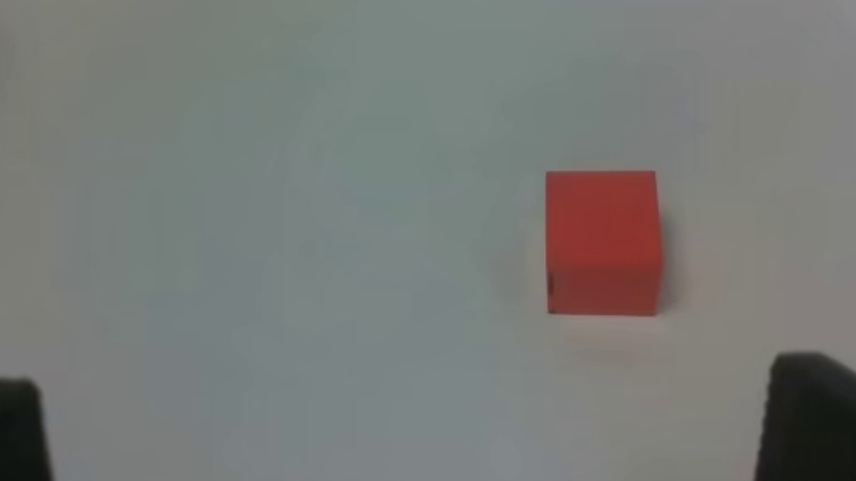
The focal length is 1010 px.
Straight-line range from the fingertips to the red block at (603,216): 25.3 cm.
